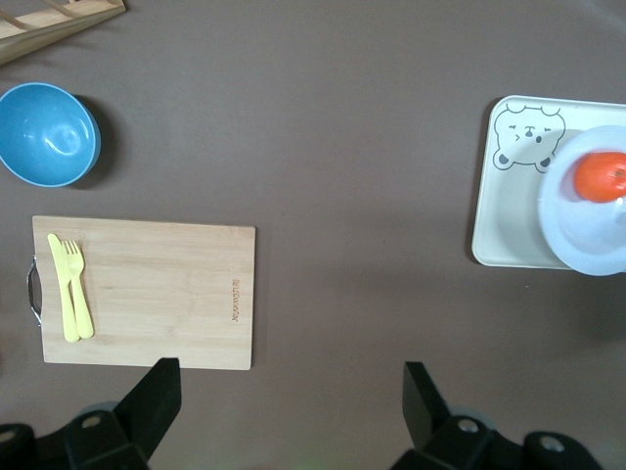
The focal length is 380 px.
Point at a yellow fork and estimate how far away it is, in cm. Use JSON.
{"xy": [74, 257], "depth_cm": 56.7}
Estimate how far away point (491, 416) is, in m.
0.68
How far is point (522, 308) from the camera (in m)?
0.64
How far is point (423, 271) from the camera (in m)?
0.62
